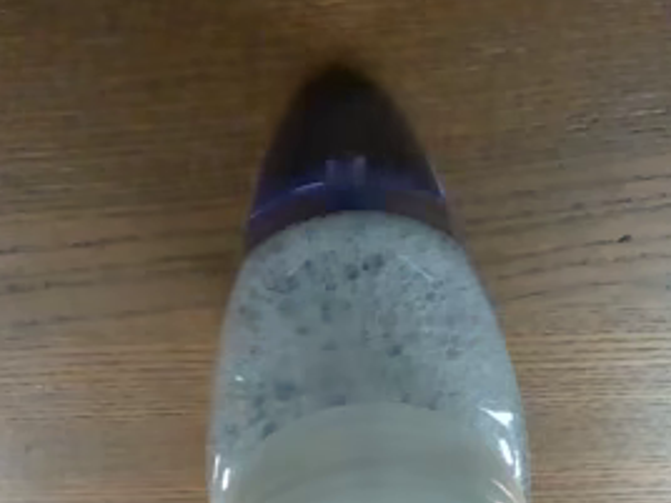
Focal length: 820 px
viewer distance to the spot at (128,161) (centimeters) = 20.4
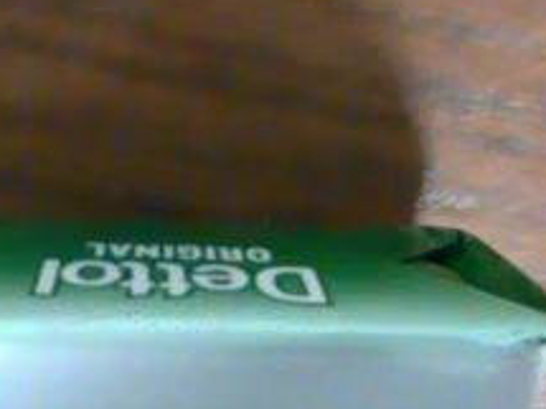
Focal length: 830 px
viewer distance to the spot at (318,245) (centimeters) = 7.5
